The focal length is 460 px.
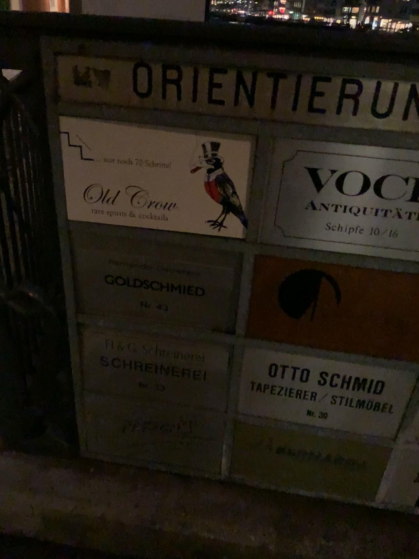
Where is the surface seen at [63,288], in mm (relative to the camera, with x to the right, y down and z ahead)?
(-292, 30, 927)

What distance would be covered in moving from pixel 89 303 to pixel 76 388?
24 cm

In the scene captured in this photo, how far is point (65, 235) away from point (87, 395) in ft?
1.31

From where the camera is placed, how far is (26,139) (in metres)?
1.38

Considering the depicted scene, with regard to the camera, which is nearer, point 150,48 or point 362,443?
point 150,48

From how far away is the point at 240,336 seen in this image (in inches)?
35.5

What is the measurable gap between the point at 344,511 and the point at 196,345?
579 millimetres

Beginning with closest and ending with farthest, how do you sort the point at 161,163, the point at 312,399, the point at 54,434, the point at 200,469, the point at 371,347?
the point at 161,163
the point at 371,347
the point at 312,399
the point at 200,469
the point at 54,434

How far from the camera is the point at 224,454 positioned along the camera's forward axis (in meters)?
1.06

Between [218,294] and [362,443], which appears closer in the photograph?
[218,294]

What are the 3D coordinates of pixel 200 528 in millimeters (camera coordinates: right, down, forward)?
(-18, 591, 1071)

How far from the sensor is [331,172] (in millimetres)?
725

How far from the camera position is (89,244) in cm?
86

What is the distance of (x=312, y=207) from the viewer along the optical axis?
2.48 feet

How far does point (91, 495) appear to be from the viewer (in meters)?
1.12

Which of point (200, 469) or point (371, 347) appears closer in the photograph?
point (371, 347)

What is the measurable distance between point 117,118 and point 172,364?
0.50m

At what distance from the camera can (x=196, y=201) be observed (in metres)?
0.79

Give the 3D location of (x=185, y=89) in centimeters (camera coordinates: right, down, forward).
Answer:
(-4, -28, 70)

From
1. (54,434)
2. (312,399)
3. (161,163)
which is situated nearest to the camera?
(161,163)

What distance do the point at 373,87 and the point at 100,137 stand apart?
43 cm

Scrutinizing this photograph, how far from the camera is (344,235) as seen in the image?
770 millimetres

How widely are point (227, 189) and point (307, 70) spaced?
22 cm
